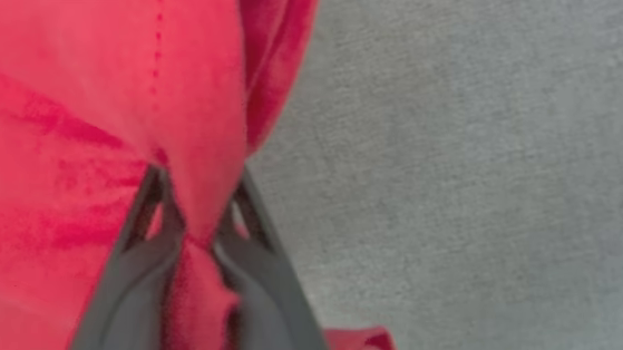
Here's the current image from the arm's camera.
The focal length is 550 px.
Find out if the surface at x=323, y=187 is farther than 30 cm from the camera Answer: no
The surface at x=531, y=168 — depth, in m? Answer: 0.215 m
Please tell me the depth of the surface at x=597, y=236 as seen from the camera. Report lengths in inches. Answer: 8.5 in
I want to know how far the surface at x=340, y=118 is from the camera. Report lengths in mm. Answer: 212 mm
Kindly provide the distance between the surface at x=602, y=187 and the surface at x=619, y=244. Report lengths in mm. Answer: 21 mm
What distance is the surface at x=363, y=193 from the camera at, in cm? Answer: 21.5 cm
